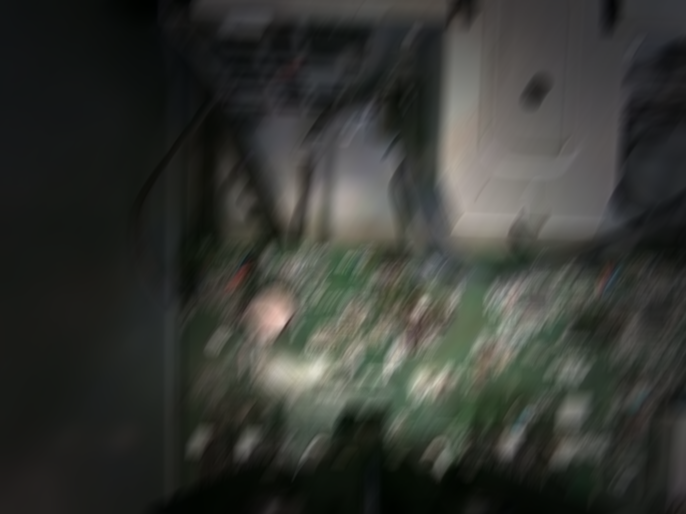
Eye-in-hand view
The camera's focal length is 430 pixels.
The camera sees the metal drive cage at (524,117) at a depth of 110 millimetres.
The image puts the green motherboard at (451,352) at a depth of 198 millimetres.
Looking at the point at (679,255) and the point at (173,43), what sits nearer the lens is the point at (173,43).
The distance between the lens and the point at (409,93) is 127 millimetres.
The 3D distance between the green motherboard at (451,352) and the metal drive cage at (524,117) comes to 119 millimetres.
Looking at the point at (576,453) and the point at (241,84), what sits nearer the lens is the point at (241,84).
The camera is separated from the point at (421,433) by 200 millimetres.
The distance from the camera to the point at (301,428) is 198 millimetres.
